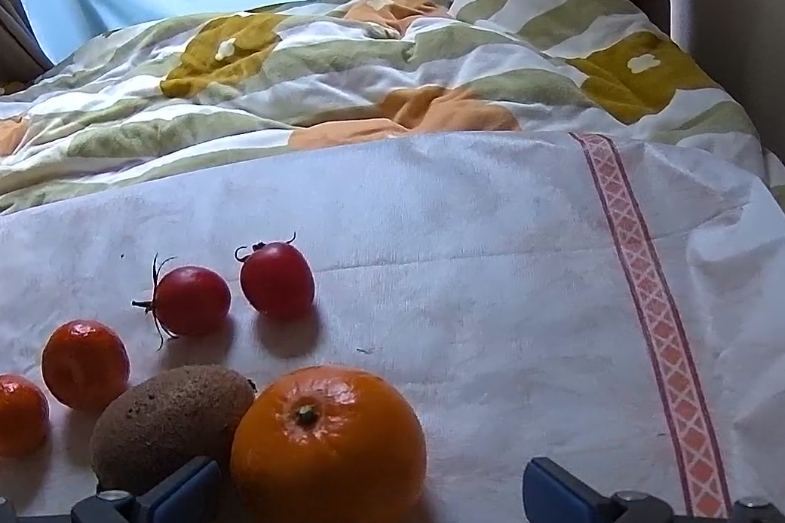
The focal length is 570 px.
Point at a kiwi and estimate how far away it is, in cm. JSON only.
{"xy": [181, 414], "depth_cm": 17.1}
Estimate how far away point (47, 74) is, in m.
1.269
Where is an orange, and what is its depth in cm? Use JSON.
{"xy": [328, 459], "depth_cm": 14.8}
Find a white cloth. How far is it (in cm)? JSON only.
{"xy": [470, 271], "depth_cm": 24.1}
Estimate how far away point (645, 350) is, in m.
0.196
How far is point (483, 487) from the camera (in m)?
0.176
